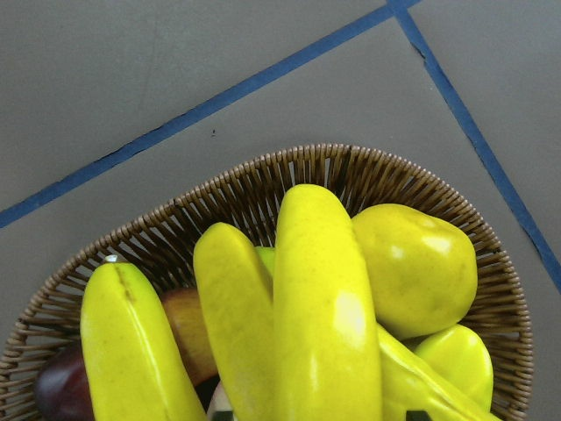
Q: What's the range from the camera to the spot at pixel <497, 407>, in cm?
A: Around 23.4 centimetres
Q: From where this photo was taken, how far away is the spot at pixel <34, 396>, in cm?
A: Around 22.1 centimetres
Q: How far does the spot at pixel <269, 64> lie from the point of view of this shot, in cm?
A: Around 28.5 centimetres
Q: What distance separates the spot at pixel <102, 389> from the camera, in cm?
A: Around 17.5 centimetres
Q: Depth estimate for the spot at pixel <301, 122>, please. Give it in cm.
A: Around 28.2 centimetres
